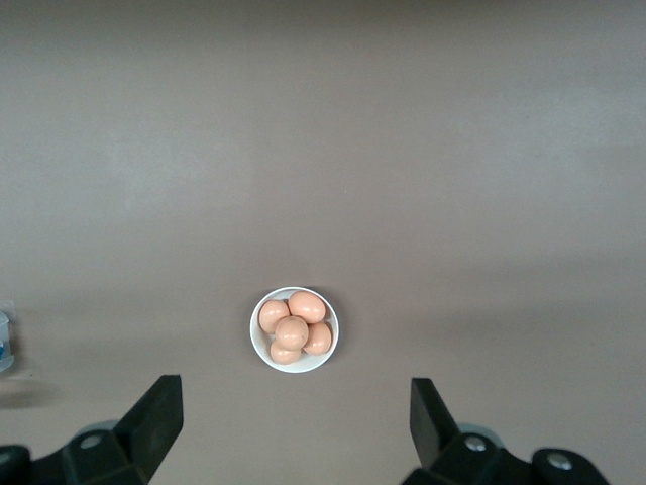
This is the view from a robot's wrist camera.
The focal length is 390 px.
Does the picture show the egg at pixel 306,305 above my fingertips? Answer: Yep.
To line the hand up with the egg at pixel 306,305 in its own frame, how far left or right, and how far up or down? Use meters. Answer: It's 0.011 meters left and 0.060 meters down in the gripper's frame.
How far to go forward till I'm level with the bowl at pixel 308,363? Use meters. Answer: 0.353 meters more.
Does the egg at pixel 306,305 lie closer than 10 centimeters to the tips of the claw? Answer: Nope.
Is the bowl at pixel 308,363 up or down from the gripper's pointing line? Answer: It's down.
